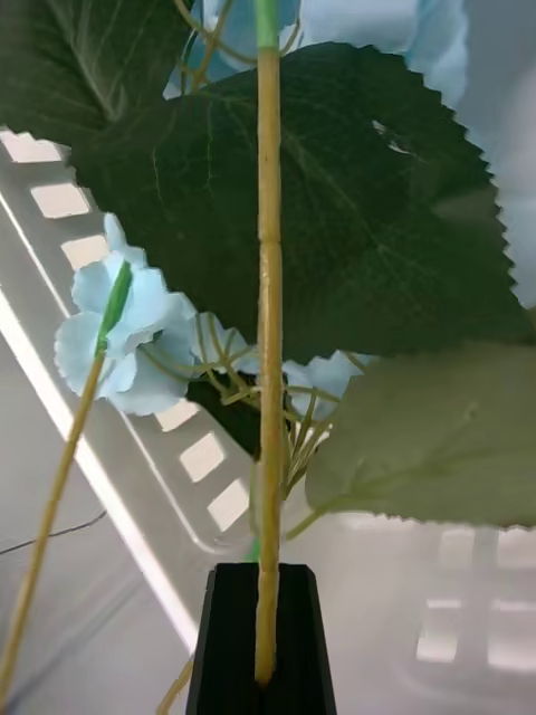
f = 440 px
- Camera-to-surface at column 517, row 591 range? (in millimeters)
- 155 millimeters
- Measured from the camera, is the surface at column 84, row 208 farther than the surface at column 161, row 80?
- yep
- How far does the surface at column 428, row 550 lie from the point of view of this shot? (in millimeters)
- 194 millimeters
- Compute the depth of the surface at column 393, row 506 in camera coordinates. (in millimeters)
- 128 millimeters
